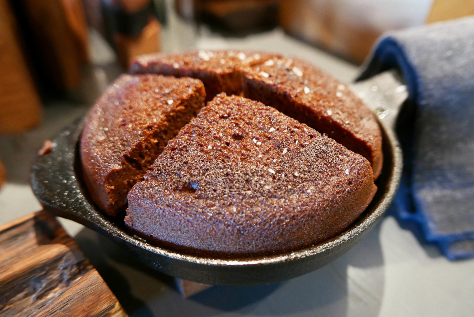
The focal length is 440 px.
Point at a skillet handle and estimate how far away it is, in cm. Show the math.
Pixel: (383, 95)
Opposite edges: (370, 77), (397, 116)
Size in pixels = √((397 - 370)² + (116 - 77)²) = 47 px
Physical size ≈ 3.1 cm
Distance from the camera = focal length × physical size / size in pixels = 440 × 3.1 / 47 = 29.0 cm
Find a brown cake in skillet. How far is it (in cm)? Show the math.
Pixel: (280, 92)
Opposite edges: (142, 56), (379, 128)
Size in pixels = √((379 - 142)² + (128 - 56)²) = 248 px
Physical size ≈ 13.8 cm
Distance from the camera = focal length × physical size / size in pixels = 440 × 13.8 / 248 = 24.5 cm
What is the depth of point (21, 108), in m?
0.369
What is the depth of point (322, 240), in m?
0.203
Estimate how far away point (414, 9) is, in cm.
38.6
